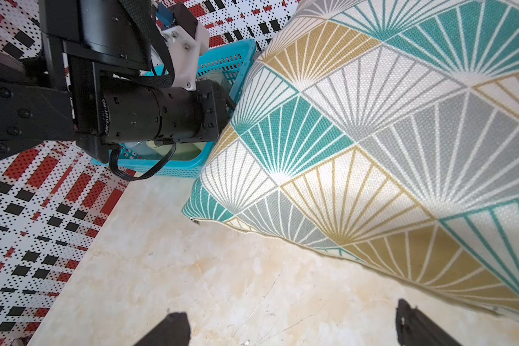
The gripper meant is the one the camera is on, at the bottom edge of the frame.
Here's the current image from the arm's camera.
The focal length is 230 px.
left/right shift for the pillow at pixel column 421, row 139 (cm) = right by 8.7
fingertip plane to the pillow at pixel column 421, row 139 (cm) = 9.2
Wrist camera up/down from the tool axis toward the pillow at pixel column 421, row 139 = up
